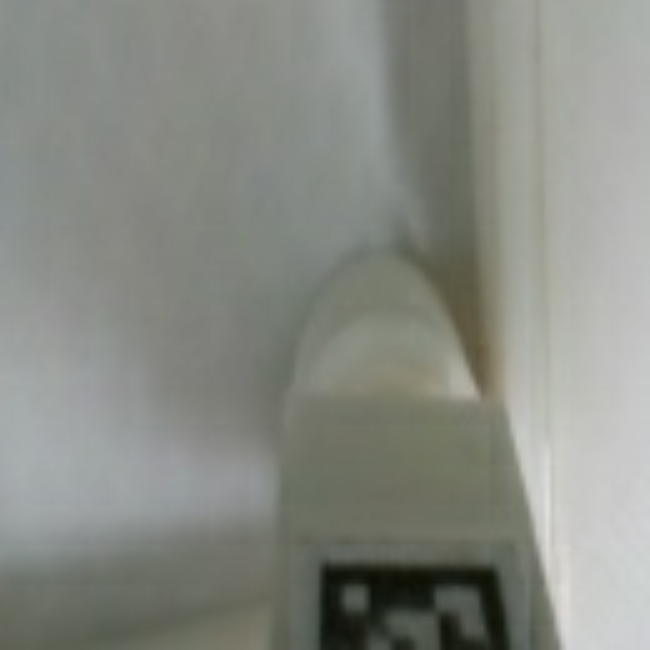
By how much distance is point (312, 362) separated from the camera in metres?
0.126

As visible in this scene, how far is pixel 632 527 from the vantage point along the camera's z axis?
121 millimetres

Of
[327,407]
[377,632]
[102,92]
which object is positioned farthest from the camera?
[102,92]

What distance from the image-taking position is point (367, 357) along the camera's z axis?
119 mm

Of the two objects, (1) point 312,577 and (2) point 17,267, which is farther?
(2) point 17,267

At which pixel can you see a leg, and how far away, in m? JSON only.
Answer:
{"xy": [417, 627], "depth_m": 0.084}

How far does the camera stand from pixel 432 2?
0.136 meters

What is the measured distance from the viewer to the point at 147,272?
0.143 metres

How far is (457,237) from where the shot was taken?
141 mm

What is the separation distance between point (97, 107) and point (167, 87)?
0.038 feet

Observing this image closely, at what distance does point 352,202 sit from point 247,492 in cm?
3.6

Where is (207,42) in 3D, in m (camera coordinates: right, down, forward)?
(-0.020, -0.027, 0.138)

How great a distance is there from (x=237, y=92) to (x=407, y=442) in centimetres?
5.4

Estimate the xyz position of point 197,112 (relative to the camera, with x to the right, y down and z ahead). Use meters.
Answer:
(-0.021, -0.020, 0.139)

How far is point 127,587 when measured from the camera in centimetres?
15.0

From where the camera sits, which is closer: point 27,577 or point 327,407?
point 327,407

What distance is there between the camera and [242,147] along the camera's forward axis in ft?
0.459
